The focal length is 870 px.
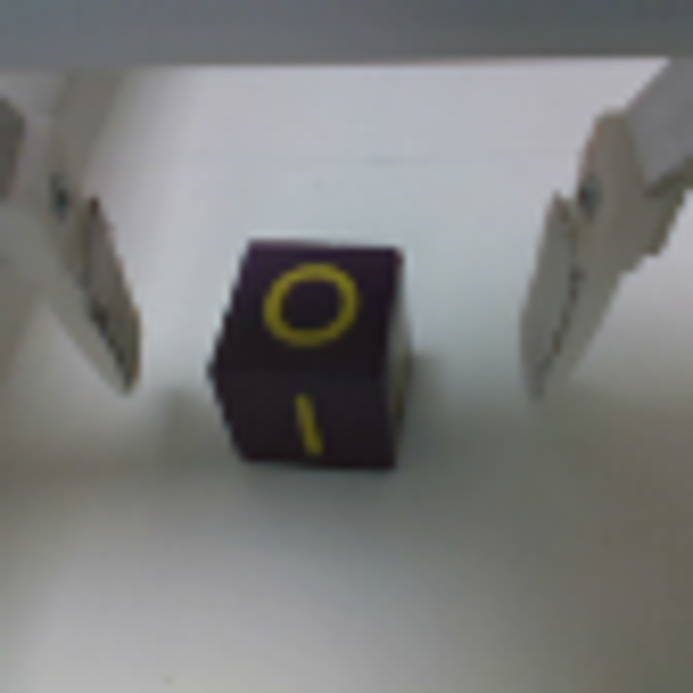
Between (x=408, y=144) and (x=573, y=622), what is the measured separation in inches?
5.81

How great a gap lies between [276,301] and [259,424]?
0.089ft

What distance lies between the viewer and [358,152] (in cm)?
25.9

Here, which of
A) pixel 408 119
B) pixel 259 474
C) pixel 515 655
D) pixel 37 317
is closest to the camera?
pixel 515 655

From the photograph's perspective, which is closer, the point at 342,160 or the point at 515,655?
the point at 515,655

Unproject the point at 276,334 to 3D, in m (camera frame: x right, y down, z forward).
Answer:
(-0.016, -0.003, 0.174)

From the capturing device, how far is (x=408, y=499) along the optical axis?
189 millimetres

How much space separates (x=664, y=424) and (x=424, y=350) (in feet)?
0.188

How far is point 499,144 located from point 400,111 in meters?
0.034

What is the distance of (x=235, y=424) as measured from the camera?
0.186 meters

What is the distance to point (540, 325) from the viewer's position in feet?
0.593

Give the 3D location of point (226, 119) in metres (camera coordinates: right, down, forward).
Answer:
(-0.040, -0.072, 0.274)

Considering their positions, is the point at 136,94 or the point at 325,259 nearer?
the point at 325,259

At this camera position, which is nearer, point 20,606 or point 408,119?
point 20,606

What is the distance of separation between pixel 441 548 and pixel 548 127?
0.137 metres

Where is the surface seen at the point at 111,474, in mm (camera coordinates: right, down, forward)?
(-56, 29, 200)

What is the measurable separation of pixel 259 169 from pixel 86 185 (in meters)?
0.052

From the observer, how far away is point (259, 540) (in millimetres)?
187

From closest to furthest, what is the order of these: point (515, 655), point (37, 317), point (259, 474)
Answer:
1. point (515, 655)
2. point (259, 474)
3. point (37, 317)

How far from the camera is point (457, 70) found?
0.913 ft

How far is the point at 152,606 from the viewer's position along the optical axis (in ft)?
0.590

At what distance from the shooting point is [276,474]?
0.644ft

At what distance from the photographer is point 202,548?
0.613 ft
